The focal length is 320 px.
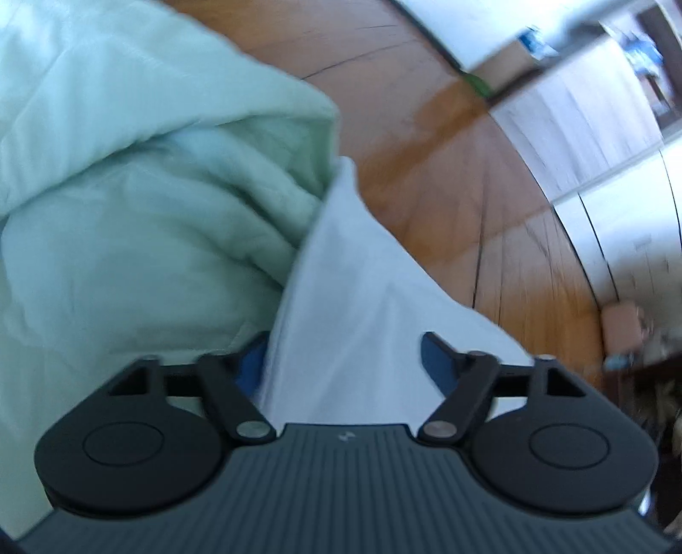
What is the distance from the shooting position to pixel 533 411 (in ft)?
0.209

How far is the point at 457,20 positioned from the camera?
0.752 m

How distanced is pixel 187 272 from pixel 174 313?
22mm

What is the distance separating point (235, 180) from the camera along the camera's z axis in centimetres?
16.7

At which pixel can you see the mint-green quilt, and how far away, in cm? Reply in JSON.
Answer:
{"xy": [141, 212], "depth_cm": 13.4}

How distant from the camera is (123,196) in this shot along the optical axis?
0.128m

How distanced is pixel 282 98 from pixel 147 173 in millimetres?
98

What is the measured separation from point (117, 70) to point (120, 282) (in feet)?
0.377

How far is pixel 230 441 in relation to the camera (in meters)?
0.063

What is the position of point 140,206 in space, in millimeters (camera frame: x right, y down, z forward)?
(-103, -38, 134)

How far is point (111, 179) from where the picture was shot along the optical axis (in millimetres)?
124

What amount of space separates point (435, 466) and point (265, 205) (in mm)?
160

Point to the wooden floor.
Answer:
(469, 204)

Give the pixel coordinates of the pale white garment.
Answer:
[362, 307]

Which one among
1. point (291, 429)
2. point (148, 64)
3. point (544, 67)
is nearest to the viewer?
point (291, 429)

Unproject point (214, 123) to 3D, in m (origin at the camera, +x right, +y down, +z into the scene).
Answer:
(-0.073, -0.088, 0.153)

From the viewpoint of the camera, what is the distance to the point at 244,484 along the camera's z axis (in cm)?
4.7

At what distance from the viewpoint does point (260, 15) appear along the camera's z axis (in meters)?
0.330

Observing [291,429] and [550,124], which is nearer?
[291,429]

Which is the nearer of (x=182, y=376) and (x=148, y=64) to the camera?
(x=182, y=376)
